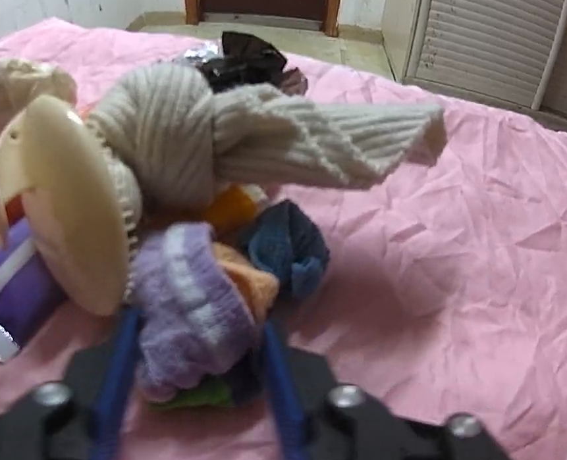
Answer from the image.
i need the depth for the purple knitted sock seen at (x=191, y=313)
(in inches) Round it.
Roughly 4 in.
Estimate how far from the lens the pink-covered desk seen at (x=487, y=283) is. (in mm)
It's roughly 165 mm from the lens.
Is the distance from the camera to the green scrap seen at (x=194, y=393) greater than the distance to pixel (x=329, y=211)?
no
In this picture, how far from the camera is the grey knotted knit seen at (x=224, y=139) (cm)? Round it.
The grey knotted knit seen at (x=224, y=139) sits about 13 cm away.
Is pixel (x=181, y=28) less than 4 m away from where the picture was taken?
yes
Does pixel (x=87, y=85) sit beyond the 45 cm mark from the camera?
no
